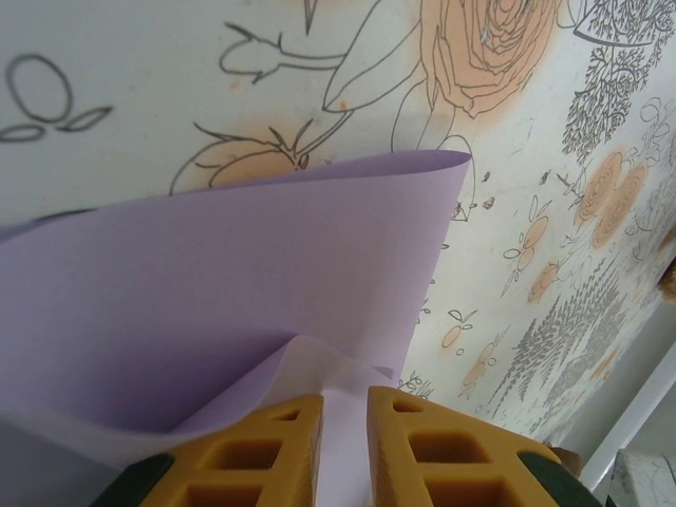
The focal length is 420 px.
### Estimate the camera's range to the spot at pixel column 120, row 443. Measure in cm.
6.2 cm, roughly.

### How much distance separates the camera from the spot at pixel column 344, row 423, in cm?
Close to 10.5 cm.

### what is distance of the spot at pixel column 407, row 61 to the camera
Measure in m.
I'd say 0.062 m.

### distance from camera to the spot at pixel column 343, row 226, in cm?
Maybe 7.2 cm.

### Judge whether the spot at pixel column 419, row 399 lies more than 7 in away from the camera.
No

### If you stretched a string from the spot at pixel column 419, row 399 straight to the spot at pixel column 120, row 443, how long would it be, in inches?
About 2.1 in, straight-line.

